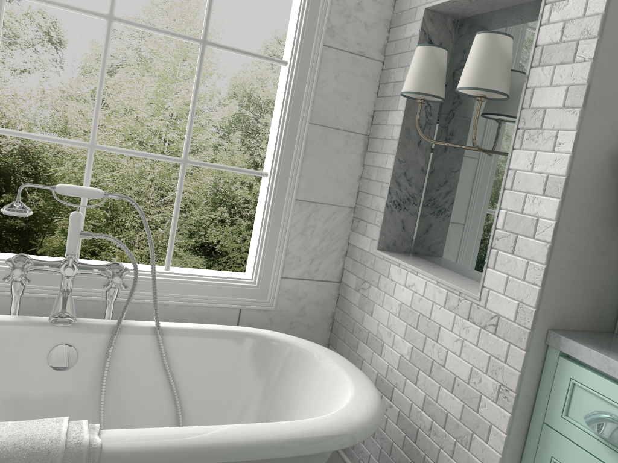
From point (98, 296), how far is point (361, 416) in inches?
49.1

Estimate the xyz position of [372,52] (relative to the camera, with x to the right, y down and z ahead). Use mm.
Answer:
(304, -755, 2580)

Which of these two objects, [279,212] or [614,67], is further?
[279,212]

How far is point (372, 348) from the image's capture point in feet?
7.79

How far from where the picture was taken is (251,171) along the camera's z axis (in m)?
2.47

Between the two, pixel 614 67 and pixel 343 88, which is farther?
pixel 343 88

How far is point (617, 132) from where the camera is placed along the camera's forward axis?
63.2 inches

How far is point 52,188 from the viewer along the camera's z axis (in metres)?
1.99

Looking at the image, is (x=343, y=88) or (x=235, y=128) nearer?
(x=343, y=88)

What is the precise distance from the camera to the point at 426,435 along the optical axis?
1969mm

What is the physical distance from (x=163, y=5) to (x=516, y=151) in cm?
629

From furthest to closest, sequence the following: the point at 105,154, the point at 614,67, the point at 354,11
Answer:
the point at 105,154
the point at 354,11
the point at 614,67

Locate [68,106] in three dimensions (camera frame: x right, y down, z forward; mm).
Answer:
(-3011, -1286, 6695)

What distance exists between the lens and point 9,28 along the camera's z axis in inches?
249

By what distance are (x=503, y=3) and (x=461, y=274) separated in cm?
108

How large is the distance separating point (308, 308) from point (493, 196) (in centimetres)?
108

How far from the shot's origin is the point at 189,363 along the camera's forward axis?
84.8 inches

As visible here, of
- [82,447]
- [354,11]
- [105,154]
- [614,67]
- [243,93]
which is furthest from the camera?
[243,93]

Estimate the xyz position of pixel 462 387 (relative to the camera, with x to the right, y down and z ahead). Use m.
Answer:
(0.52, 0.61, 1.83)

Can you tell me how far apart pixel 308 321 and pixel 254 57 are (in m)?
1.30

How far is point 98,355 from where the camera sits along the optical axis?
2017 mm

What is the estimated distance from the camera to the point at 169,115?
7180mm

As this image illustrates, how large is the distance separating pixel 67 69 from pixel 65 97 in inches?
13.7
